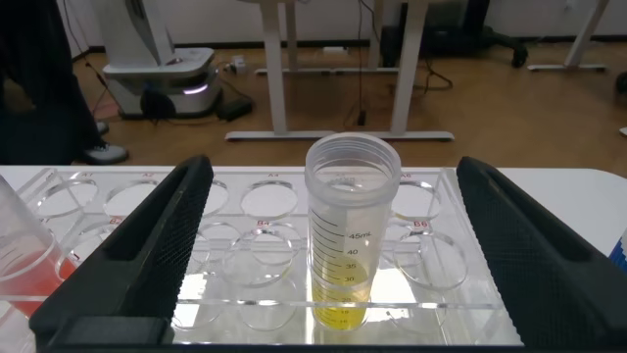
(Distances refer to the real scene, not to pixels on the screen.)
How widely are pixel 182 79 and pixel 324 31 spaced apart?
1.622 meters

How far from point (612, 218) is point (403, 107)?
1.344 meters

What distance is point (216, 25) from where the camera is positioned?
2.892m

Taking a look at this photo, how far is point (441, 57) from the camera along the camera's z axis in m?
2.594

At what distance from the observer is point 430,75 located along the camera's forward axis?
7.619ft

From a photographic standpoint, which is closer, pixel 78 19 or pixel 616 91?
pixel 616 91

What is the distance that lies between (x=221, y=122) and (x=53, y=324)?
6.121 ft

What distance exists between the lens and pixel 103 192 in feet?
0.574

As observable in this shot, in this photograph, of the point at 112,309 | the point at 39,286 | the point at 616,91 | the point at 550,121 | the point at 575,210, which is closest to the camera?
the point at 112,309

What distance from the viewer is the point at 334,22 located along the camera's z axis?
288.2 cm

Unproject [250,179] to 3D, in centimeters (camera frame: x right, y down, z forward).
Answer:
(-3.3, 0.0, 17.6)

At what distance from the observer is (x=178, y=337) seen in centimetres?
17.7

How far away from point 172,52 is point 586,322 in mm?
2239

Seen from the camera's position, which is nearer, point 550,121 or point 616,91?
point 550,121

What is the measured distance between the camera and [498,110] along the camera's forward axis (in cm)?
187.9

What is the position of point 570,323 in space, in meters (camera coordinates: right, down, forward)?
(0.063, 0.035, 0.077)

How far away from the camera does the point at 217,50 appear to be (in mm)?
2956
